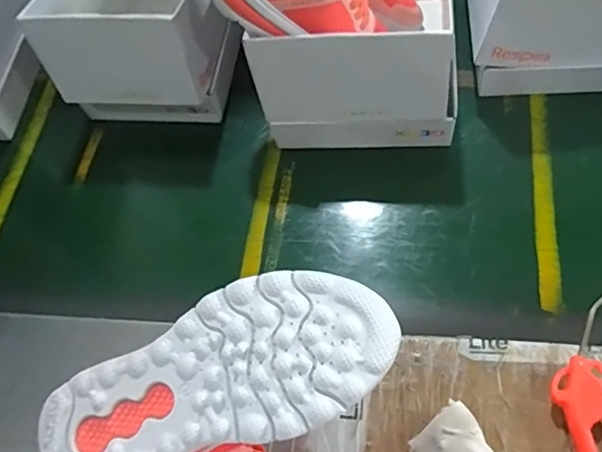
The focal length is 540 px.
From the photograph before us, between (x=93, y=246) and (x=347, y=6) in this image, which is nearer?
(x=347, y=6)

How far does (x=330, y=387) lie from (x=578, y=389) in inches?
12.69

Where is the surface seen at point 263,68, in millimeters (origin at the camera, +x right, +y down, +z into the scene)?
(-37, -172, 628)

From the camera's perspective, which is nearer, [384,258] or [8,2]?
[384,258]

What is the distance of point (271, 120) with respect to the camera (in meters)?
0.683

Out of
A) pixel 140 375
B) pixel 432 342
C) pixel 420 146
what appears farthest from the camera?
pixel 420 146

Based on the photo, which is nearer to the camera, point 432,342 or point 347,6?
point 432,342

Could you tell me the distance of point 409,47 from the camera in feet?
1.952

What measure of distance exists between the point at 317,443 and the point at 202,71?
1.548ft

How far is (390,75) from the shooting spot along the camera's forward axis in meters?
0.626

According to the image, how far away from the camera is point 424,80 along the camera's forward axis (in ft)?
2.044

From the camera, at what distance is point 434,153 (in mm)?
709

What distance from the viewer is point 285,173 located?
0.715m

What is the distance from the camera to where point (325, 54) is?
61.6 cm

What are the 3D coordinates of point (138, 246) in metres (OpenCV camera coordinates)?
(-0.202, 0.029, 0.719)

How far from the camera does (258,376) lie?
288mm

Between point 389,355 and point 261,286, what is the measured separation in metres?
0.081

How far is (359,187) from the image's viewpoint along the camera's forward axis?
714 mm

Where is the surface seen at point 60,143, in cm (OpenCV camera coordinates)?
(-32.7, -11.1, 81.5)

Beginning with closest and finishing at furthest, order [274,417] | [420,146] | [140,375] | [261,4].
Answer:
1. [274,417]
2. [140,375]
3. [261,4]
4. [420,146]

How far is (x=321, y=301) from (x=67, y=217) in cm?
55.6

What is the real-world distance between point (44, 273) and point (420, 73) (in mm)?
522

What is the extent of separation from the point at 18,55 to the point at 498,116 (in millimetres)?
671
